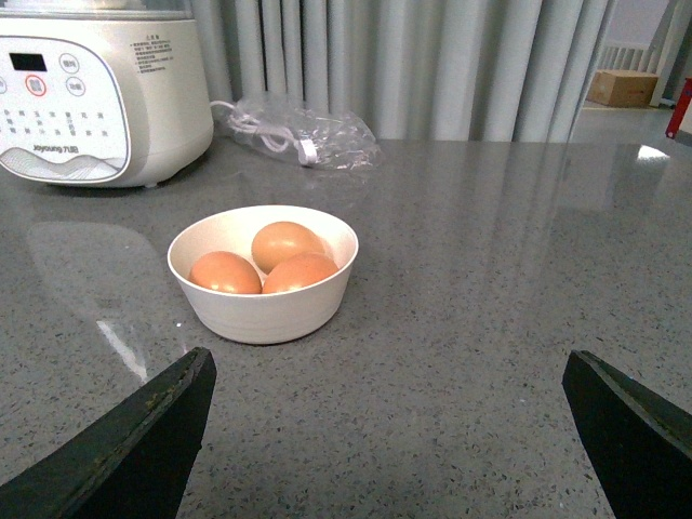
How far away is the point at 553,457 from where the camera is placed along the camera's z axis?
7.81 inches

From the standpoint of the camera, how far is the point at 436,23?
0.628 m

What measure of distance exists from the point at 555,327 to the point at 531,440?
0.323 ft

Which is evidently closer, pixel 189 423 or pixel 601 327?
pixel 189 423

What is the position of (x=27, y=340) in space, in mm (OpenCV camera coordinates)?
(-196, 46, 261)

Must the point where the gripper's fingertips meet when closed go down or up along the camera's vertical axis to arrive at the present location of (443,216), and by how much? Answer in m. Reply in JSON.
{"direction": "up", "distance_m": 0.070}

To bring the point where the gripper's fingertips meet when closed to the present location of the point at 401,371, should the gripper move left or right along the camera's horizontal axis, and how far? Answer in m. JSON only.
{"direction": "right", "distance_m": 0.023}

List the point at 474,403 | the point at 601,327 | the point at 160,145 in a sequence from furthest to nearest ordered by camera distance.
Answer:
the point at 160,145 > the point at 601,327 > the point at 474,403

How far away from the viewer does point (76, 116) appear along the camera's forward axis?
1.300 ft

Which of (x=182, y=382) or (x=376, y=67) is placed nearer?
(x=182, y=382)

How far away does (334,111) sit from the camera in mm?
669

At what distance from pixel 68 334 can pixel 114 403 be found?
0.248 ft

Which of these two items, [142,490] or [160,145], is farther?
[160,145]

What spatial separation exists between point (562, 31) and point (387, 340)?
1.885 ft

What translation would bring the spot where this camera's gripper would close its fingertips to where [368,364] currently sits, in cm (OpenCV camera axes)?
(0.4, 3.5, 14.7)

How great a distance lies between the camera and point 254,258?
0.995 ft

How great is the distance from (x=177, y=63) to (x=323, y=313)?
341 millimetres

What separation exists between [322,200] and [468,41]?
35.6 cm

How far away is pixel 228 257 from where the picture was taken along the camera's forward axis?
26.4 cm

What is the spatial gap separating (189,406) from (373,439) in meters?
0.139

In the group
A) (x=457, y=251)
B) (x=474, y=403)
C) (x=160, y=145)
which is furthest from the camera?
(x=160, y=145)

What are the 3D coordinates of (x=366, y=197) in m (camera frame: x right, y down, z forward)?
(0.021, -0.073, 0.467)

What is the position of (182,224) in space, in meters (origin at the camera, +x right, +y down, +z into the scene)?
(-0.154, -0.038, 0.402)

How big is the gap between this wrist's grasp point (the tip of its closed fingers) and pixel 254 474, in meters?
0.123

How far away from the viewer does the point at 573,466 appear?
195mm

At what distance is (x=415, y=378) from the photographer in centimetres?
23.9

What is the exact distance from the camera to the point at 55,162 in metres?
0.419
